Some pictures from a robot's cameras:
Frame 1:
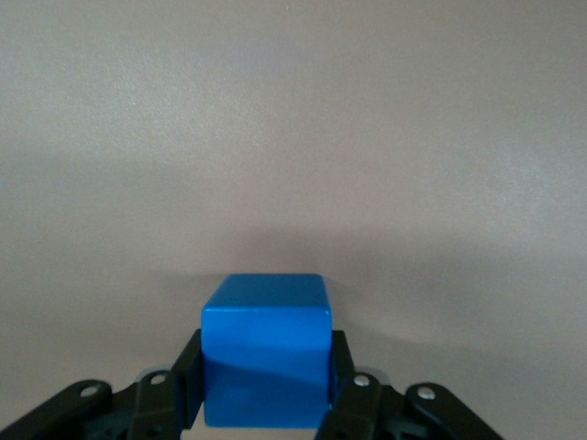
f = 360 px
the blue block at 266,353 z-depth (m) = 0.131
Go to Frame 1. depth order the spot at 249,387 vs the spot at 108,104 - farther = spot at 108,104
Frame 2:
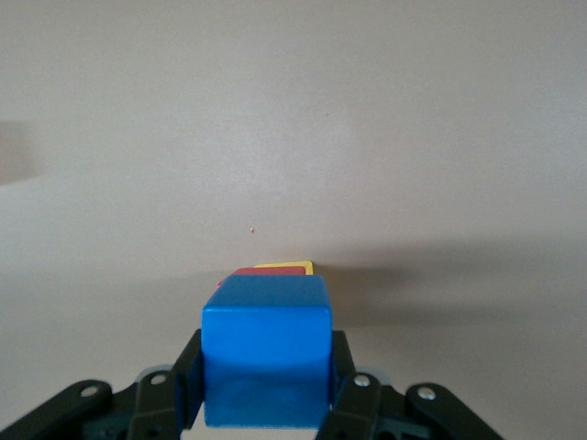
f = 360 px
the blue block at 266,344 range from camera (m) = 0.136
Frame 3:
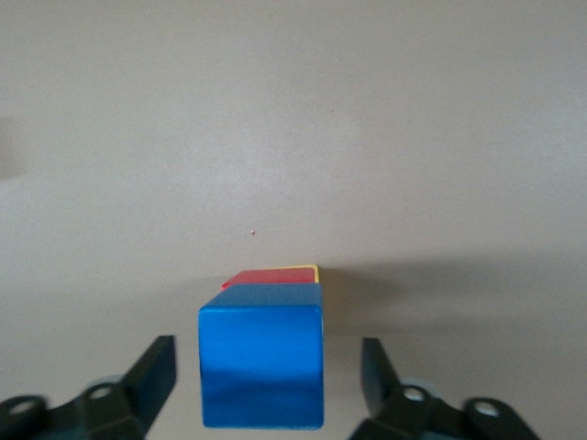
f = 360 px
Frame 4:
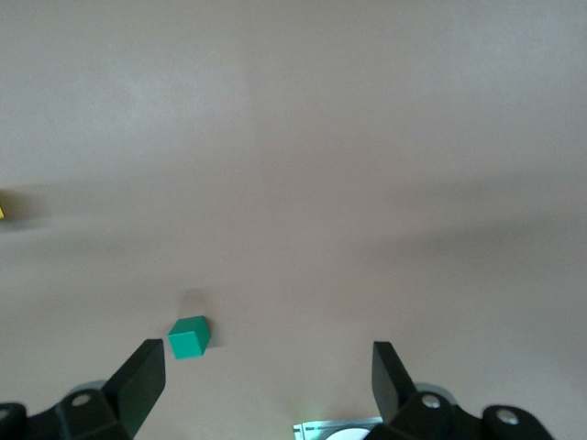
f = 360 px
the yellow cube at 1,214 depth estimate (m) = 0.572
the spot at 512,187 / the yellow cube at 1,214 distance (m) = 0.810
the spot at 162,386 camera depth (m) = 0.152
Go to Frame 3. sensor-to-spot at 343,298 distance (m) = 0.276
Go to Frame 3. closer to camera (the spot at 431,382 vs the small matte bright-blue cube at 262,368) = small matte bright-blue cube at 262,368
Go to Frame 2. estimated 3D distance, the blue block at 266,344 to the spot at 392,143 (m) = 0.204
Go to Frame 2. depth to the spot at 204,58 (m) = 0.294
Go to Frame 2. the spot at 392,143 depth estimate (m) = 0.283
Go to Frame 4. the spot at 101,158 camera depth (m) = 0.548
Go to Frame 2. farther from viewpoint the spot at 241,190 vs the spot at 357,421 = spot at 241,190
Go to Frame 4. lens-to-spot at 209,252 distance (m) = 0.583
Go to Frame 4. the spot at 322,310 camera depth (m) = 0.604
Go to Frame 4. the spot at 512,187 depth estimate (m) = 0.535
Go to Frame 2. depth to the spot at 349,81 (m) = 0.284
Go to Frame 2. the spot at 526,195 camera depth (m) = 0.275
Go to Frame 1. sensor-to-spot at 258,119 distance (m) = 0.164
